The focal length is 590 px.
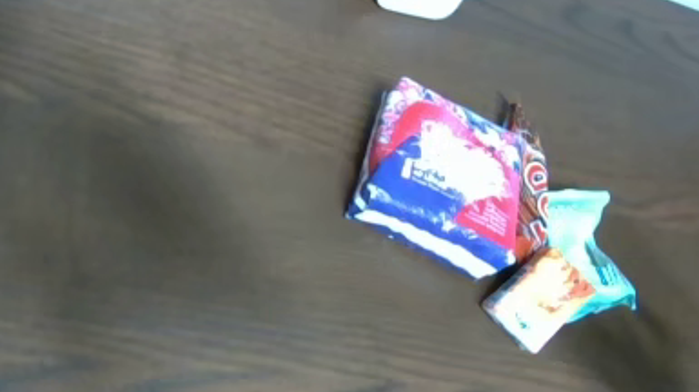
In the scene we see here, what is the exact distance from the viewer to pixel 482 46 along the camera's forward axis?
64.1 cm

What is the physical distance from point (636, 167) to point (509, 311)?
0.281 m

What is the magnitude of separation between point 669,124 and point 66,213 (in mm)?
661

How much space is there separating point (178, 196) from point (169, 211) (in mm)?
14

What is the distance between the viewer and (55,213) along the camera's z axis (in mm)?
382

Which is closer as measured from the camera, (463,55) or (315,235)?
(315,235)

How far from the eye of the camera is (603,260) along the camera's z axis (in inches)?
20.83

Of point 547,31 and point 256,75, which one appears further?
point 547,31

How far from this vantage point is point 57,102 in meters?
0.415

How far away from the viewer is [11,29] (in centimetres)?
42.2

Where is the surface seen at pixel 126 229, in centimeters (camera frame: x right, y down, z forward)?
(-15.7, 2.3, 40.0)

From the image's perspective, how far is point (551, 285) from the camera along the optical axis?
48.6 cm

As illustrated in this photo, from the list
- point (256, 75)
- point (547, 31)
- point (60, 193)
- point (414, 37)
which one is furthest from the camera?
point (547, 31)

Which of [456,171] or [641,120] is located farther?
[641,120]

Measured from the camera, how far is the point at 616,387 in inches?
21.13

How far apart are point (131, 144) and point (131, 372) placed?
16.8 cm

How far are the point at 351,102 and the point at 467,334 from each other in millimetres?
223

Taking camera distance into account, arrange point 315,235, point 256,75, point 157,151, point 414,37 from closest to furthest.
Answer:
point 157,151
point 315,235
point 256,75
point 414,37

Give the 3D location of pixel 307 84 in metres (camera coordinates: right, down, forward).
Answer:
(-0.038, -0.097, 0.522)

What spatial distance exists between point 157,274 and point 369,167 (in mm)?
179

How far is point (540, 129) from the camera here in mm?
627

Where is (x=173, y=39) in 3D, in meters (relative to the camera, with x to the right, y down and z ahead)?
(-0.145, -0.129, 0.481)

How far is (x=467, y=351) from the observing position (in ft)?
1.587
